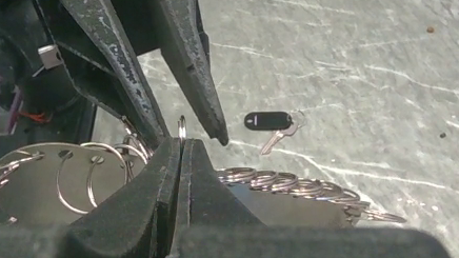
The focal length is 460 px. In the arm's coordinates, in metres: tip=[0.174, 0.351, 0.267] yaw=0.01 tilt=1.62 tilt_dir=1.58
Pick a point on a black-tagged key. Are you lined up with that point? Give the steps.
Black-tagged key: pixel (262, 120)
Where the gripper would land, going straight down: below the picture
Offset right in the picture ≈ 0.048 m
Offset up in the picture ≈ 0.217 m
Picture right, in the arm's axes = (cos(yaw), sin(yaw)) = (cos(0.01), sin(0.01)) = (1.000, 0.010)
Picture up, in the arm's axes = (-sin(yaw), cos(yaw)) = (-0.010, 1.000)
Move = offset right · picture right + offset up · picture up = 0.048 · (1.000, 0.010) + 0.217 · (-0.010, 1.000) = (0.046, 0.217) m
New position = tip + move = (0.174, 0.351) + (0.046, 0.217) = (0.220, 0.568) m
Length of the move = √(0.046² + 0.217²) = 0.222 m
Lined up (within 0.02 m)? 0.222 ≥ 0.02, so no
